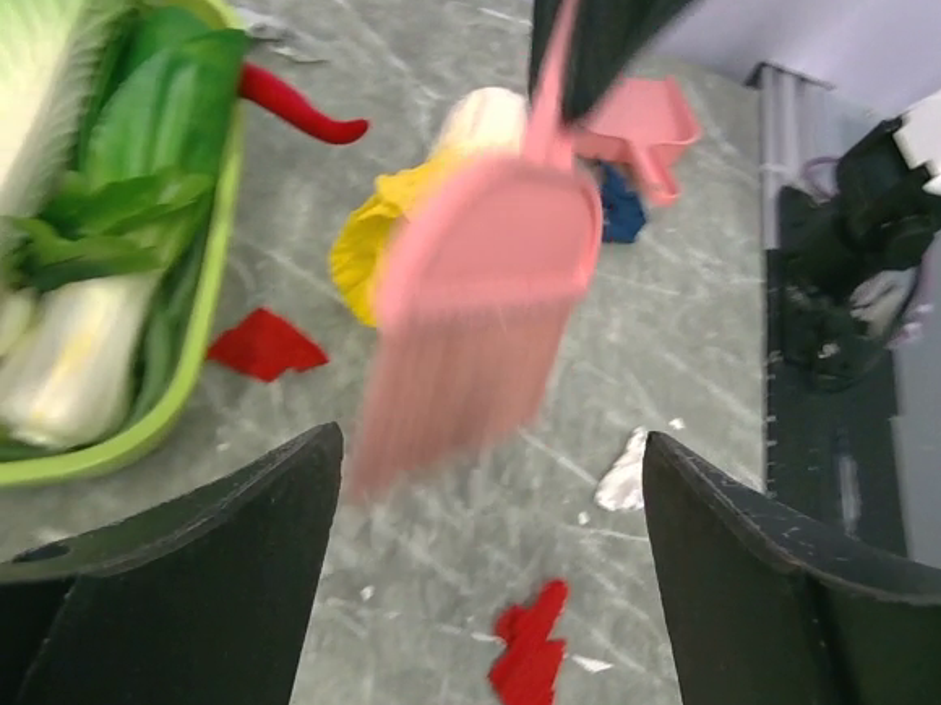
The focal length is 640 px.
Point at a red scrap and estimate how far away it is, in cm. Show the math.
Location: (524, 673)
Opposite edges: (501, 655), (561, 662)
Span in pixels = sqrt((561 - 501)^2 + (662 - 655)^2) = 60 px
Physical span ≈ 3.6 cm
Distance = focal length * physical span / span in pixels = 640 * 3.6 / 60 = 38.4 cm
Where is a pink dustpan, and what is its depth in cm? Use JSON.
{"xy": [643, 123], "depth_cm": 60.4}
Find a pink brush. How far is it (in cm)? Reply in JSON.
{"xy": [489, 269], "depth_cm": 20.0}
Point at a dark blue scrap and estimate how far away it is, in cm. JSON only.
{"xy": [622, 205], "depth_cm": 52.9}
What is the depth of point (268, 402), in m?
0.394
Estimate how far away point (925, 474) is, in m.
0.505
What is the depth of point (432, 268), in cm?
17.7
